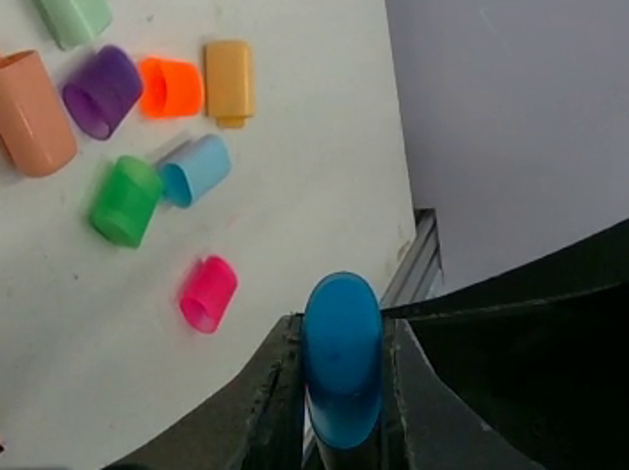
Operator: Give me the width of the pink cap at column 211, row 285, please.
Robot: 2.3 centimeters
Operator: The pink cap at column 211, row 285 — how long is it?
(A) 13.0 centimeters
(B) 1.9 centimeters
(C) 6.9 centimeters
(D) 3.6 centimeters
Robot: D
Operator: How far is the pink cap at column 211, row 285 from where the picture was taken?
(A) 21.8 centimeters
(B) 34.4 centimeters
Robot: B
Operator: Calculate the distance from the blue pen cap at column 198, row 164 to the pink cap at column 211, row 285.
(A) 10.0 centimeters
(B) 6.2 centimeters
Robot: B
Operator: Say the depth of the blue pen cap at column 198, row 164.
(A) 32.4 centimeters
(B) 55.3 centimeters
Robot: A
